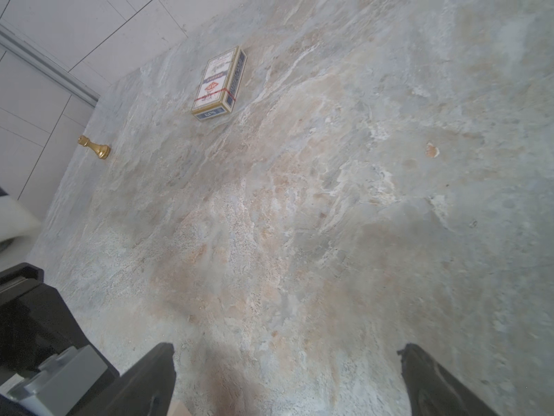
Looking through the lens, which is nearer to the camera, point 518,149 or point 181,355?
point 518,149

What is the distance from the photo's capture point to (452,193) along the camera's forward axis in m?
0.15

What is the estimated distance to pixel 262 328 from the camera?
18.2 centimetres

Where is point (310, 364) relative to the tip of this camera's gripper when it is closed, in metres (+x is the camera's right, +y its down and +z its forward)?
(0.019, 0.044, 0.061)

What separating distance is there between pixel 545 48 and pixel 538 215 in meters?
0.11

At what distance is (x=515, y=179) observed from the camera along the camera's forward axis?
0.13 meters

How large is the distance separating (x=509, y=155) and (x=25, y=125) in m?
0.92

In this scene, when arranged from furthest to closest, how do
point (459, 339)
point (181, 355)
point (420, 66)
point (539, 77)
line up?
point (181, 355), point (420, 66), point (539, 77), point (459, 339)

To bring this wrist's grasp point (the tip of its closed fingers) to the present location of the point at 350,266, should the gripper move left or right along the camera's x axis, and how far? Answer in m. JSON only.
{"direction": "right", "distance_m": 0.048}

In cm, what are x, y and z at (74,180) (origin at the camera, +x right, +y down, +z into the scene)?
(-46.0, -5.6, 55.2)

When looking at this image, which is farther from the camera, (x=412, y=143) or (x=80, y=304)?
(x=80, y=304)

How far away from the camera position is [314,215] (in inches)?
7.61

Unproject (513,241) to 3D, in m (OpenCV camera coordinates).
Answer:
(0.130, 0.017, 0.122)

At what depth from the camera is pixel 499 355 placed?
4.30 inches

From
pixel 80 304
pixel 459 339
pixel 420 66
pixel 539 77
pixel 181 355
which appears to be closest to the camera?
pixel 459 339

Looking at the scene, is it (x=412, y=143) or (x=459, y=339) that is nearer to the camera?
(x=459, y=339)

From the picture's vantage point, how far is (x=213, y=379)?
0.19 m

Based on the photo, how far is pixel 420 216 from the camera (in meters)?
0.15

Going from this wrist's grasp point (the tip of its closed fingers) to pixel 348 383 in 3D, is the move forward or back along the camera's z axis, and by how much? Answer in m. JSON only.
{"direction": "forward", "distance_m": 0.046}

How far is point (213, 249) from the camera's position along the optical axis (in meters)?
0.24

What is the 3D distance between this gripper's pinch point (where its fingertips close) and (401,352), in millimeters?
82

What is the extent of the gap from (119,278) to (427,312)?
35.0 centimetres

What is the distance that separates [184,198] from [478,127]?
295mm

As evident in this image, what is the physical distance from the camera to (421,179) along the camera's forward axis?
0.16 meters

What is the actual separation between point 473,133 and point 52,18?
78.5 centimetres

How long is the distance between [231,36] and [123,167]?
0.28 meters

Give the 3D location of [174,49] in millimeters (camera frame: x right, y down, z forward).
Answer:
(-210, -303, 507)
